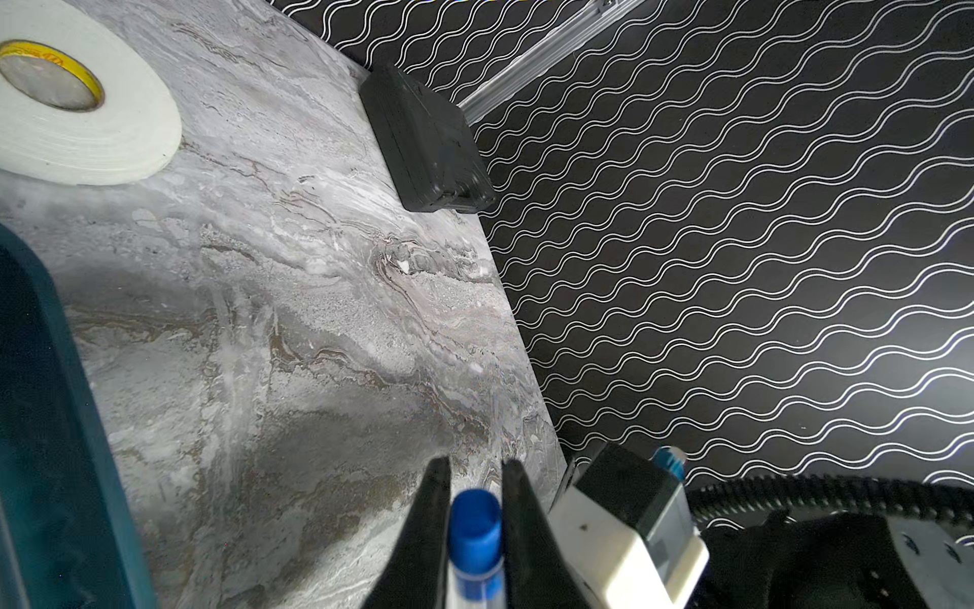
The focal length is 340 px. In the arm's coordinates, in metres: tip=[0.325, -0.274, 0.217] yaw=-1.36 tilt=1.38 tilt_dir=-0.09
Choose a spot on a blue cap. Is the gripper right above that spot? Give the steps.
Blue cap: pixel (473, 519)
Where the gripper would land: (155, 549)
Error right in the image ≈ -0.018 m, ignoring height (the point only appears right of the landing spot because of the viewpoint)
Error up in the image ≈ -0.012 m, ignoring height (the point only appears above the landing spot because of the viewpoint)
Image right, in the arm's axes = (cos(yaw), sin(yaw)) = (cos(-1.36), sin(-1.36)) = (0.209, -0.978)
Image up, in the arm's axes = (-sin(yaw), cos(yaw)) = (0.978, 0.209)
Move = error right · image right + error up · image up = -0.018 · (0.209, -0.978) + (-0.012) · (0.978, 0.209) = (-0.015, 0.015) m
Target = tip + move = (0.325, -0.274) + (-0.015, 0.015) = (0.310, -0.259) m
Distance to move = √((-0.015)² + 0.015²) = 0.021 m
Lined up (within 0.02 m)? 0.021 ≥ 0.02, so no
